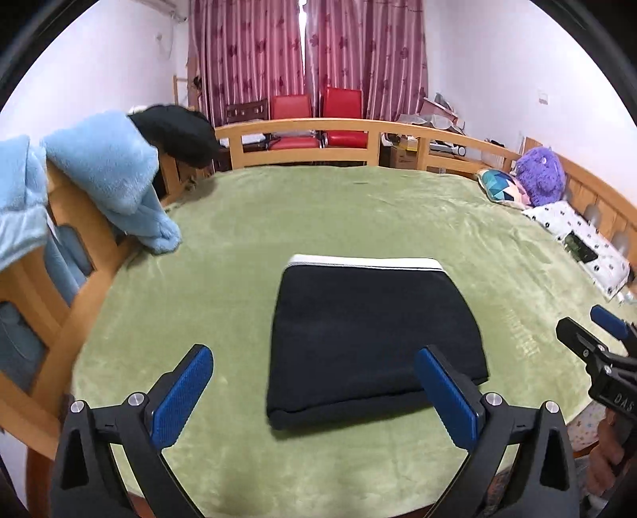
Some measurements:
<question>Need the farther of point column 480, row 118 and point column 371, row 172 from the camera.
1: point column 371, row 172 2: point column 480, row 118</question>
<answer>2</answer>
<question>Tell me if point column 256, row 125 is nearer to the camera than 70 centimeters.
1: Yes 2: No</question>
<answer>2</answer>
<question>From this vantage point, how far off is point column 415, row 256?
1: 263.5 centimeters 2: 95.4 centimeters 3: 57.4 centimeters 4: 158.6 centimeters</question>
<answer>3</answer>
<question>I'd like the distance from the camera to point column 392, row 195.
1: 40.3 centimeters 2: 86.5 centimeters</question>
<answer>2</answer>
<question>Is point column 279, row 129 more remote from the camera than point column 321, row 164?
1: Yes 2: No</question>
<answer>2</answer>
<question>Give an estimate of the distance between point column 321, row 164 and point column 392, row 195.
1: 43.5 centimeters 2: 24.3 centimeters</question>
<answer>1</answer>
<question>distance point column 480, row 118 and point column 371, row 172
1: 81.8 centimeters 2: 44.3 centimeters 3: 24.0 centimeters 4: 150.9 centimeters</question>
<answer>4</answer>
